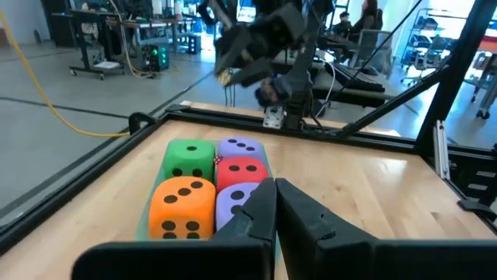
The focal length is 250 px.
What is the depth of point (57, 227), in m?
0.364
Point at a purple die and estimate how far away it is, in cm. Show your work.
Location: (235, 146)
Opposite edges: (219, 145), (263, 151)
Size in pixels = sqrt((263 - 219)**2 + (151 - 145)**2) = 44 px
Physical size ~ 8.1 cm
Depth = focal length * physical size / size in pixels = 250 * 8.1 / 44 = 46.0 cm
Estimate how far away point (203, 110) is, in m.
0.792
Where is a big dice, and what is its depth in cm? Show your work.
Location: (183, 198)
Opposite edges: (150, 207), (213, 207)
Size in pixels = 213 - 150 = 63 px
Physical size ~ 7.8 cm
Depth = focal length * physical size / size in pixels = 250 * 7.8 / 63 = 31.0 cm
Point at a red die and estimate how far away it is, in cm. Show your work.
Location: (241, 169)
Opposite edges: (216, 176), (264, 164)
Size in pixels = sqrt((264 - 216)**2 + (176 - 164)**2) = 49 px
Physical size ~ 8.0 cm
Depth = focal length * physical size / size in pixels = 250 * 8.0 / 49 = 40.8 cm
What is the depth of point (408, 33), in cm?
454.9
